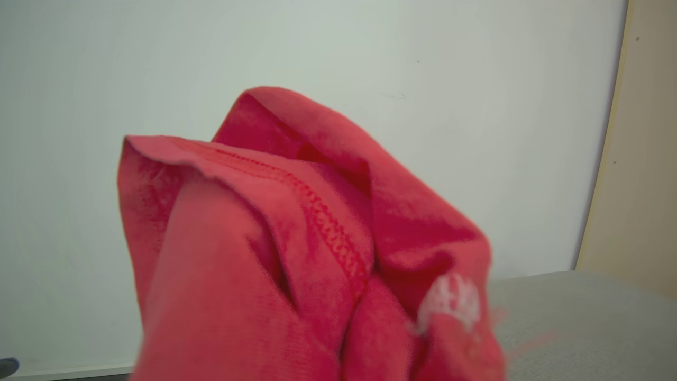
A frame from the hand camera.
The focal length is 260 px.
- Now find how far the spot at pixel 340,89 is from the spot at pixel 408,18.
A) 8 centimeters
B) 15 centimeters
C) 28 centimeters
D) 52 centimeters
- C)
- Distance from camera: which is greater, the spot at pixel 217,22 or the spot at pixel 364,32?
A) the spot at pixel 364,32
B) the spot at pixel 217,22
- A)
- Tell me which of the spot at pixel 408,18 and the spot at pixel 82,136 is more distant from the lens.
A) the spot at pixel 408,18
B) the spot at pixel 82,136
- A)
